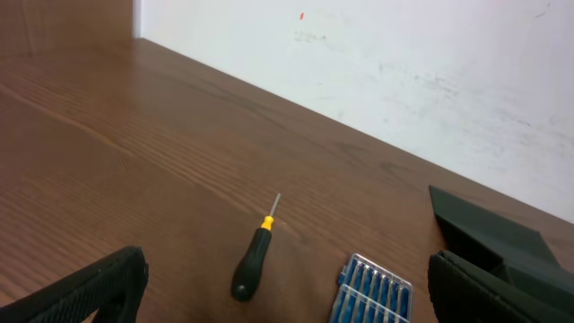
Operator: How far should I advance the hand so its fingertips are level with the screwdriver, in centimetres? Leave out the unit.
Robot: 11.9
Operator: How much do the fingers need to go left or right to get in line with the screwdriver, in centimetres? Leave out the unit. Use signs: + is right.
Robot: -3.4
